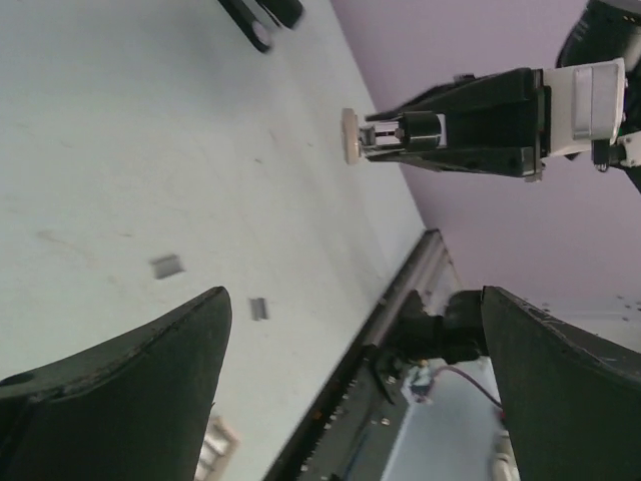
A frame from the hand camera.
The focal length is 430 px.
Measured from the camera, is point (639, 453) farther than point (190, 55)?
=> No
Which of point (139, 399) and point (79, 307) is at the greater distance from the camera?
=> Point (79, 307)
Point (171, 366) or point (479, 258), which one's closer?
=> Point (171, 366)
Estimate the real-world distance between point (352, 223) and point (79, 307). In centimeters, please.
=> Approximately 38.3 cm
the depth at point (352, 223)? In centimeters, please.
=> Approximately 61.9 cm
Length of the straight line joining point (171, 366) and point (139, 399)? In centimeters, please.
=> Approximately 1.4 cm
